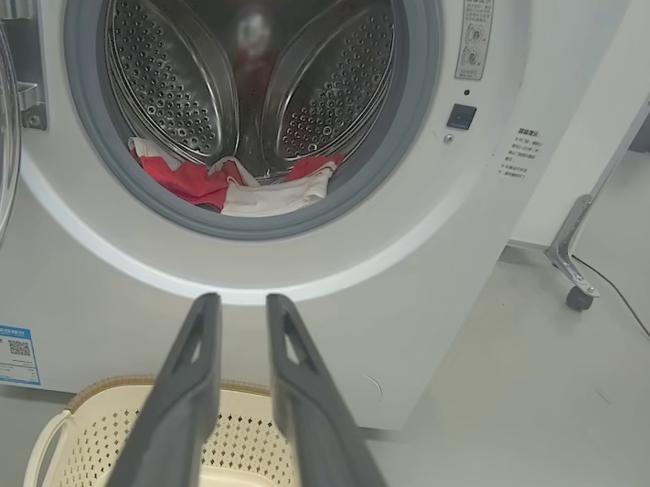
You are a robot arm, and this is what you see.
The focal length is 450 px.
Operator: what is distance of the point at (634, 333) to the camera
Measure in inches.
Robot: Around 45.8 inches
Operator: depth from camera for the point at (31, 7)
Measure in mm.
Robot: Around 334 millimeters
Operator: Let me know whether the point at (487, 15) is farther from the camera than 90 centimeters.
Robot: No
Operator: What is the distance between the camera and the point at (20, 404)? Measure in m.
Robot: Around 0.529 meters
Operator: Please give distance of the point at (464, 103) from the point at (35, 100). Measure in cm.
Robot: Around 40.2 centimeters
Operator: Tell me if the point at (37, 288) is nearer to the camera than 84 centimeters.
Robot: Yes
